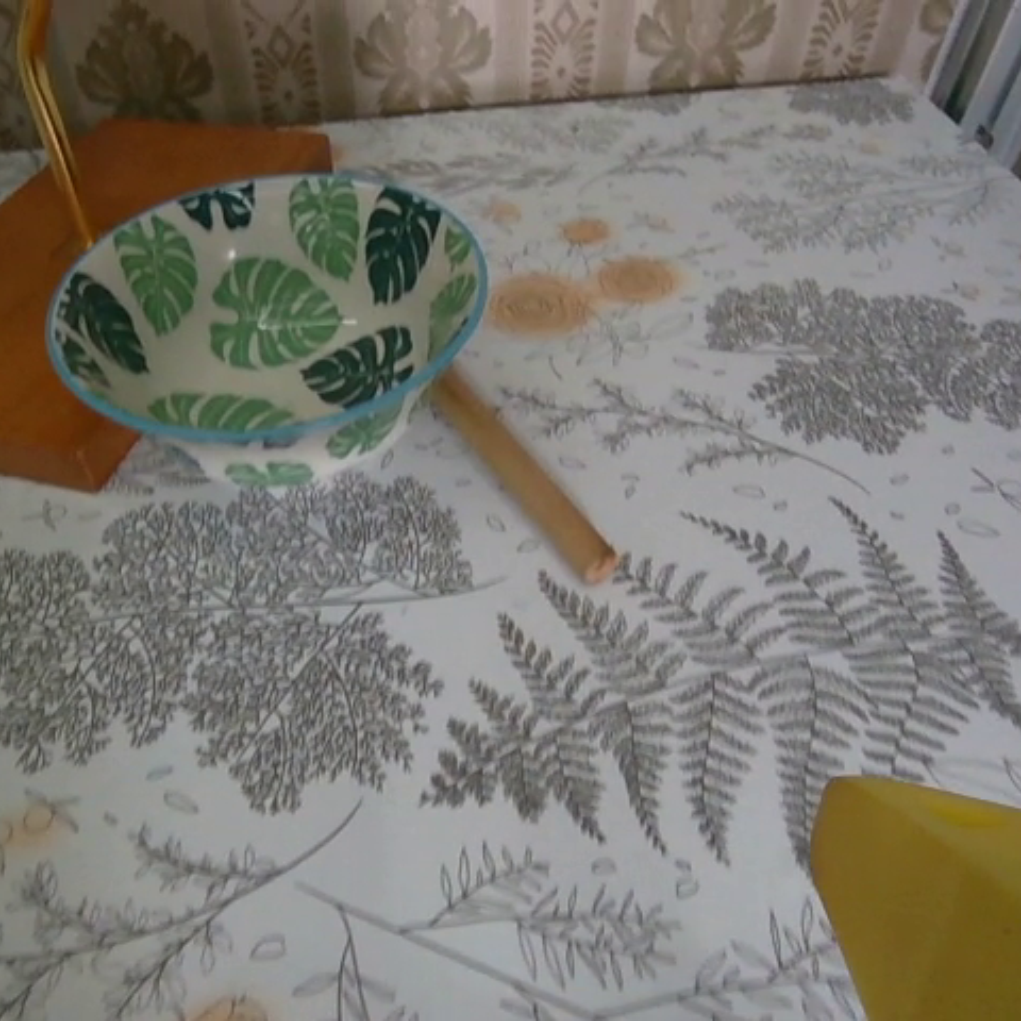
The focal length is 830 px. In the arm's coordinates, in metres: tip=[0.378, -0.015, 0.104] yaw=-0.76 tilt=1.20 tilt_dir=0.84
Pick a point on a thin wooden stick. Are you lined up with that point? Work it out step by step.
Thin wooden stick: pixel (524, 479)
Where the gripper would land if it went straight down: (431, 1015)
Offset right in the picture ≈ 0.032 m
Offset up in the picture ≈ 0.130 m
Picture right, in the arm's axes = (cos(yaw), sin(yaw)) = (cos(-0.76), sin(-0.76)) = (0.725, -0.689)
Picture up, in the arm's axes = (-sin(yaw), cos(yaw)) = (0.689, 0.725)
Move = offset right × picture right + offset up × picture up = 0.032 × (0.725, -0.689) + 0.130 × (0.689, 0.725) = (0.113, 0.072) m
New position = tip + move = (0.378, -0.015) + (0.113, 0.072) = (0.491, 0.057) m
Distance to move = √(0.113² + 0.072²) = 0.134 m
Lined up (within 0.02 m)? 0.134 ≥ 0.02, so no
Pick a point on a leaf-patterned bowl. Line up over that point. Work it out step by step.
Leaf-patterned bowl: pixel (269, 320)
Where the gripper would land if it went straight down: (431, 1015)
Offset right in the picture ≈ -0.045 m
Offset up in the picture ≈ 0.198 m
Picture right, in the arm's axes = (cos(yaw), sin(yaw)) = (cos(-0.76), sin(-0.76)) = (0.725, -0.689)
Picture up, in the arm's axes = (-sin(yaw), cos(yaw)) = (0.689, 0.725)
Move = offset right × picture right + offset up × picture up = -0.045 × (0.725, -0.689) + 0.198 × (0.689, 0.725) = (0.104, 0.175) m
New position = tip + move = (0.378, -0.015) + (0.104, 0.175) = (0.482, 0.160) m
Distance to move = √(0.104² + 0.175²) = 0.204 m
Lined up before the move (within 0.02 m)? 0.204 ≥ 0.02, so no
